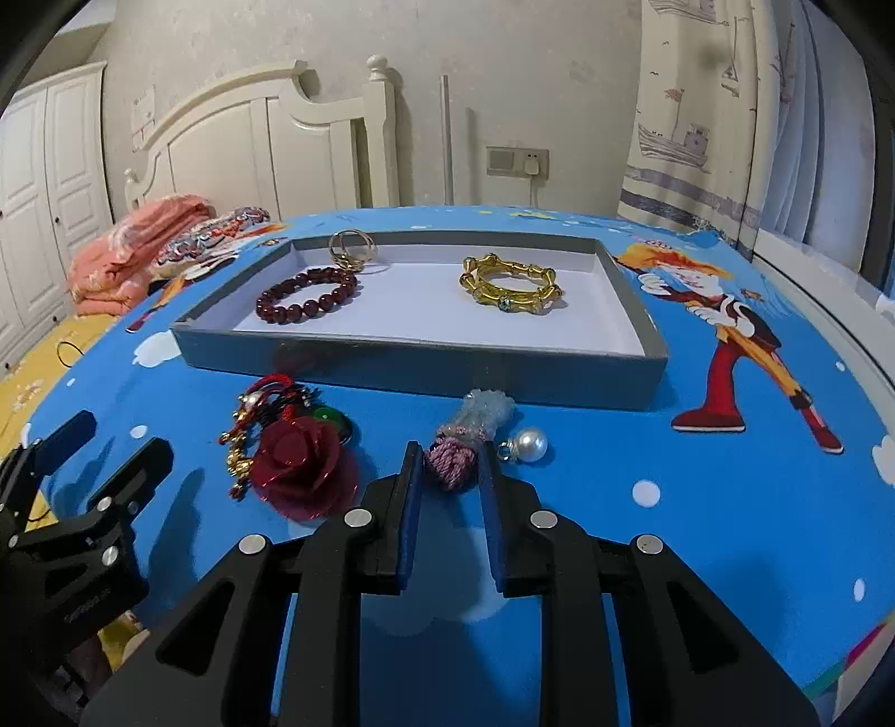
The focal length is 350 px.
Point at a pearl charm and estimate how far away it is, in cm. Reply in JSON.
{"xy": [530, 445], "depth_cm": 12.6}
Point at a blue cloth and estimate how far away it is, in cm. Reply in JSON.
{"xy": [461, 662], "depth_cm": 7.4}
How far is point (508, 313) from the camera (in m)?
0.221
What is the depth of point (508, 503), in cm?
8.9
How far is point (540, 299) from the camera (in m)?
0.217
